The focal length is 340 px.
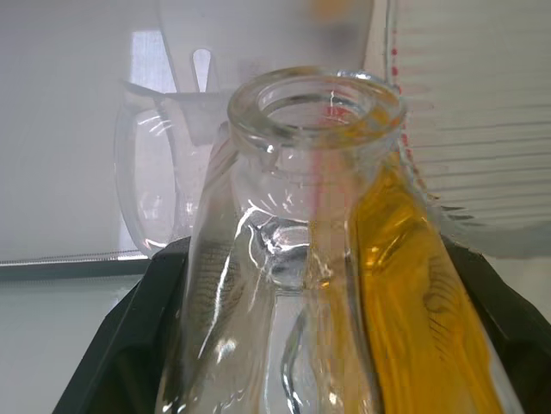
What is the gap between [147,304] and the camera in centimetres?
6.3

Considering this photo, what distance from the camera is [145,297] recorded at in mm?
64

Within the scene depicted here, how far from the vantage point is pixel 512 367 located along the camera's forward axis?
0.061 m

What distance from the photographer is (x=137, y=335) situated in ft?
0.195

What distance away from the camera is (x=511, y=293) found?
66mm

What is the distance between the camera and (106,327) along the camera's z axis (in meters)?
0.061

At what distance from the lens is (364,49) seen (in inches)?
15.49

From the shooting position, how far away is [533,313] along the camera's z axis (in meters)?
0.063
